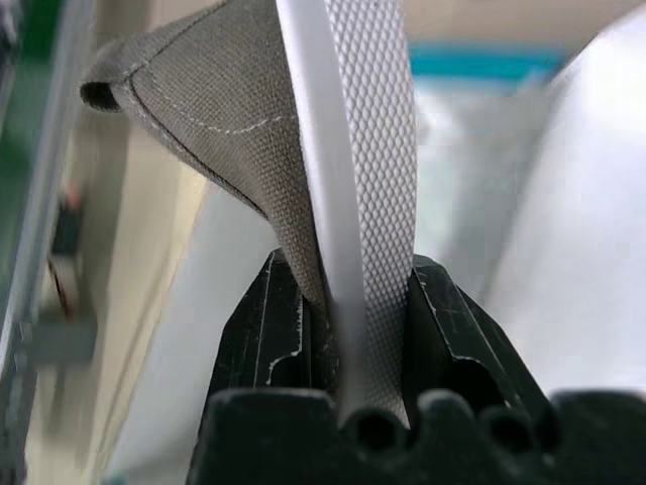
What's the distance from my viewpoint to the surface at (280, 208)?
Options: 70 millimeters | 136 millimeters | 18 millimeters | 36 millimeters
70 millimeters

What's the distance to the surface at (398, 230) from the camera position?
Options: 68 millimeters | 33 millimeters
68 millimeters

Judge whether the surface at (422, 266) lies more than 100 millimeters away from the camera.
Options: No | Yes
No

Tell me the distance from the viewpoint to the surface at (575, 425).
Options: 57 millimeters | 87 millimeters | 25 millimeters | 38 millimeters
57 millimeters

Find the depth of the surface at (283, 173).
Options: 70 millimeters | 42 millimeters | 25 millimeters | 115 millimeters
70 millimeters

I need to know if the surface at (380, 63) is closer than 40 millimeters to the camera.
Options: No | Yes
No

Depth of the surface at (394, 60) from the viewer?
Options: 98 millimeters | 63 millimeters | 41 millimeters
63 millimeters

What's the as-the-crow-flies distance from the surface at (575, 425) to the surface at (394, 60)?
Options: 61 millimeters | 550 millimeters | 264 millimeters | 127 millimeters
61 millimeters

